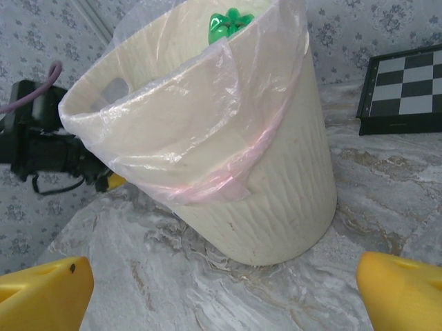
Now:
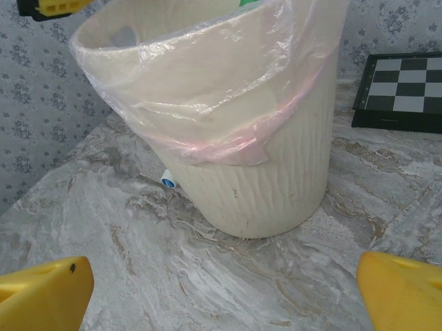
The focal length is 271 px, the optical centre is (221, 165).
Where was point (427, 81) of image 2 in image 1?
[434, 77]
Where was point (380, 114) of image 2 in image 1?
[386, 119]
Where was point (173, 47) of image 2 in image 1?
[128, 110]
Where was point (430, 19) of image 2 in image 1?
[429, 12]
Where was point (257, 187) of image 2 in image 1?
[251, 219]
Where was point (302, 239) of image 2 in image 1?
[314, 263]
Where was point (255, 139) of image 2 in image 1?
[231, 177]
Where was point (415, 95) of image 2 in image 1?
[422, 94]
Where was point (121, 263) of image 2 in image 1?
[141, 299]
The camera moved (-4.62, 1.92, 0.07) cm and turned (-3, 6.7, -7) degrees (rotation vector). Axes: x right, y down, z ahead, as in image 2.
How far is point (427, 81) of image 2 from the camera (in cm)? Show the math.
Match in image 1: (434, 77)
Lens distortion: small
Without the rotation = (434, 77) rotated by (3, -6.7, 7) degrees = (399, 92)
Disparity in x = 399 - 427 = -28 px
Pixels from centre = 399 - 221 = 178 px
Depth = (focal length * move right - pixels from centre * move ahead) / disparity = (271 * (-4.62) - 178 * 0.07) / (-28) = (-1252.02 - 12.46) / (-28) = -1264.48 / (-28) = 45.2 cm
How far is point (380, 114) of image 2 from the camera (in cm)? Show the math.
Match in image 1: (386, 119)
Lens distortion: small
Without the rotation = (386, 119) rotated by (3, -6.7, 7) degrees = (351, 125)
Disparity in x = 351 - 380 = -29 px
Pixels from centre = 351 - 221 = 130 px
Depth = (focal length * move right - pixels from centre * move ahead) / disparity = (271 * (-4.62) - 130 * 0.07) / (-29) = (-1252.02 - 9.1) / (-29) = -1261.12 / (-29) = 43.5 cm
